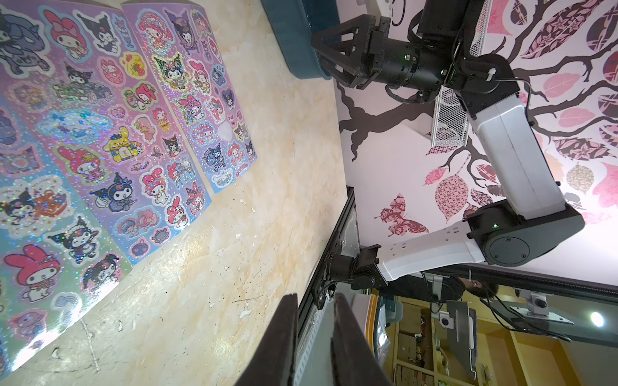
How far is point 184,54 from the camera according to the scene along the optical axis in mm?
208

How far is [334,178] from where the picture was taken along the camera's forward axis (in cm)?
63.4

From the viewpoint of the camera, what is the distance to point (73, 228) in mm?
143

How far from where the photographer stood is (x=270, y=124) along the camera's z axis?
0.341 metres

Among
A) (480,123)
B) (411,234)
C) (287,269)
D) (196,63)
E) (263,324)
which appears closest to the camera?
(196,63)

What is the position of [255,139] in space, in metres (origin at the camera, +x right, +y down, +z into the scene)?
(-0.079, -0.062, 0.310)

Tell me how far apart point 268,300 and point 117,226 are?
24.7cm

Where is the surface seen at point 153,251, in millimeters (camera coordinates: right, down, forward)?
(-137, 53, 187)

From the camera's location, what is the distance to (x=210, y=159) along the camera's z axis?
24.0 cm

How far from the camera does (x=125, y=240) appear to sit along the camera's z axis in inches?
6.69

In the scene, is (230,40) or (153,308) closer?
(153,308)

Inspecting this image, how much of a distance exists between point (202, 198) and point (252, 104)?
0.473ft

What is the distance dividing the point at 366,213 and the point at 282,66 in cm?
63.0

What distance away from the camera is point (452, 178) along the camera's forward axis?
673mm

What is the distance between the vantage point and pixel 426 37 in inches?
12.13

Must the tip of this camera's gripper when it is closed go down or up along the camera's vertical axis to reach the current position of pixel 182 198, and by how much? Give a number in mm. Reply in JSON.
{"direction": "up", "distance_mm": 39}

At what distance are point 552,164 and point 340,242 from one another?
1.943ft

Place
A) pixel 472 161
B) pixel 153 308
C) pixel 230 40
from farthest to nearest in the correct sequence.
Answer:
pixel 472 161
pixel 230 40
pixel 153 308

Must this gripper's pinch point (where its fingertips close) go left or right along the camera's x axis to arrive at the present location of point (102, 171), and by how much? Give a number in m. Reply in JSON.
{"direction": "left", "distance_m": 0.150}

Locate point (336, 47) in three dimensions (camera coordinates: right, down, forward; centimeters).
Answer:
(3.8, -19.3, 32.1)

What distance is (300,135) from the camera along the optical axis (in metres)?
0.435

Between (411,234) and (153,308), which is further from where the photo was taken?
(411,234)

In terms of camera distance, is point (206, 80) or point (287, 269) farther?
point (287, 269)

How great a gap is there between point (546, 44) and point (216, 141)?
0.712m

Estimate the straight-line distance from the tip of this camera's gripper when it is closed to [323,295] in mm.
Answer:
474

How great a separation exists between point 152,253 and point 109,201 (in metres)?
0.055

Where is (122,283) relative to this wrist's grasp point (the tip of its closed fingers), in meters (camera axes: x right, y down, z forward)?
(-0.150, 0.023, 0.076)
